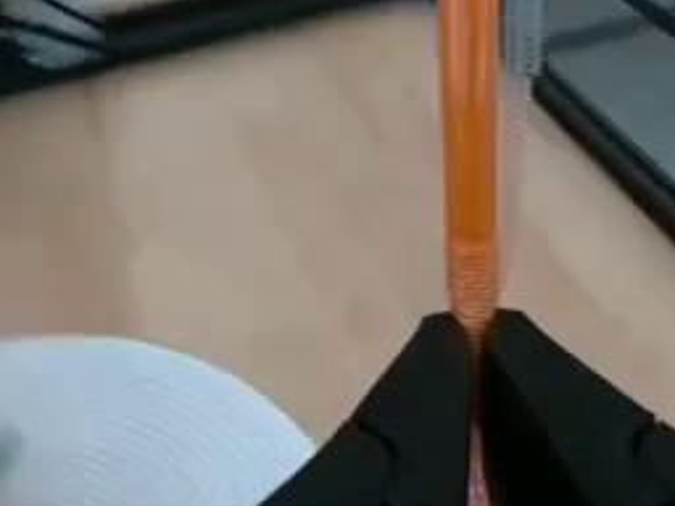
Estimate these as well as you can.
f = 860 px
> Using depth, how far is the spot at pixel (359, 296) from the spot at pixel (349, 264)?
2.5 cm
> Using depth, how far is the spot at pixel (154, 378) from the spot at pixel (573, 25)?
214.2 cm
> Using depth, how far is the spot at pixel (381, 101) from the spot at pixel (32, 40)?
27.2 cm
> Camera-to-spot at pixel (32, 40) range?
65.5 cm
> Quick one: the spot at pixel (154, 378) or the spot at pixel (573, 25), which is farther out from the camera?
the spot at pixel (573, 25)
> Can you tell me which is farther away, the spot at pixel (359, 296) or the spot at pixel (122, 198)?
the spot at pixel (122, 198)
